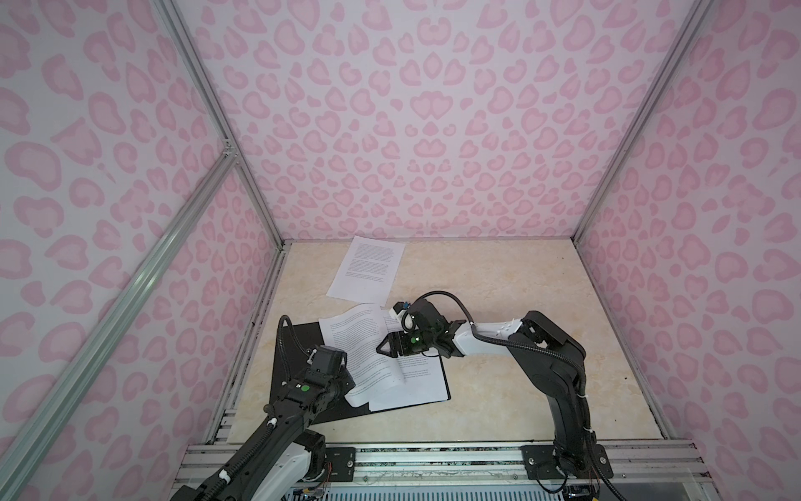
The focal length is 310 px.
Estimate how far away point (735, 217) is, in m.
0.674
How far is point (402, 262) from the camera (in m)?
1.158
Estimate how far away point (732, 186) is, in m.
0.675
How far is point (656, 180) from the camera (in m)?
0.880
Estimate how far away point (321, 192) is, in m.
1.105
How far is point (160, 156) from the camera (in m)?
0.705
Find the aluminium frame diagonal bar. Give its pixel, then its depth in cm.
(99, 347), 52.5 cm
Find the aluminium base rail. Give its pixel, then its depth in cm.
(376, 464), 76.3 cm
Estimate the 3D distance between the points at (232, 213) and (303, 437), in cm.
70.7
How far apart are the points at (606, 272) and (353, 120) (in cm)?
99.3
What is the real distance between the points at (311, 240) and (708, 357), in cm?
126.5
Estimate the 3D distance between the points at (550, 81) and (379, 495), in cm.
112.4
